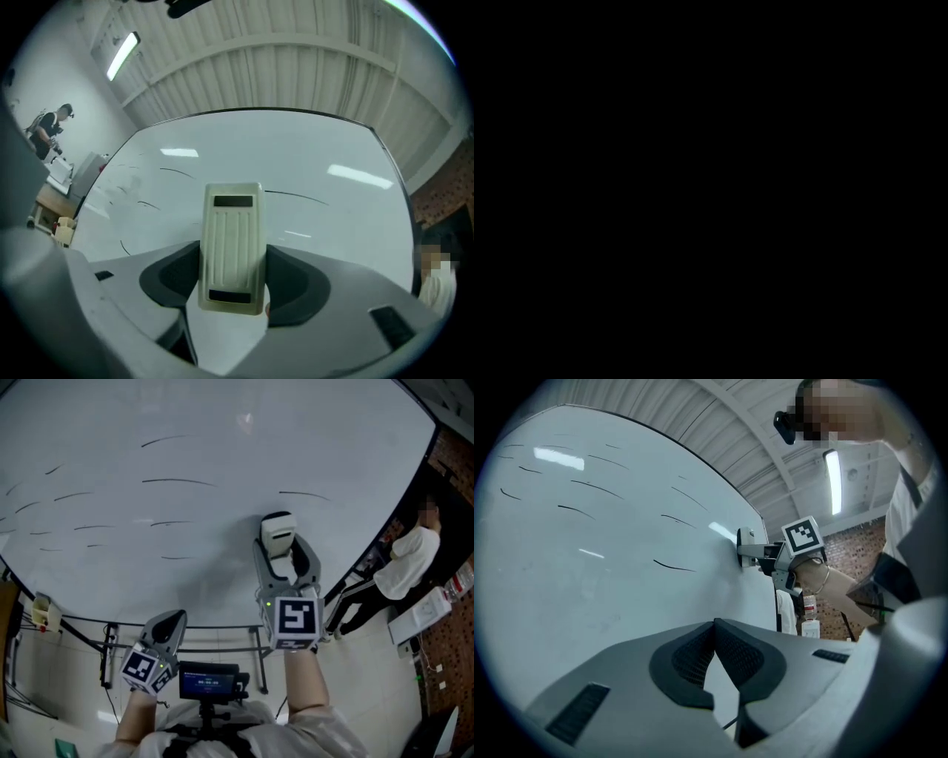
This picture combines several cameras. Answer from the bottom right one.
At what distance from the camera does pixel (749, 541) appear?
29.6 cm.
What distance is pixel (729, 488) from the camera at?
44.0 cm.
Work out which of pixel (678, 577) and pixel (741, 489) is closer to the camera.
Pixel (678, 577).
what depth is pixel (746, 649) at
6.5 cm.
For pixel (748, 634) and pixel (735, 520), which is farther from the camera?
Pixel (735, 520).
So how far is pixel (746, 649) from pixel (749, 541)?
28.0 cm.
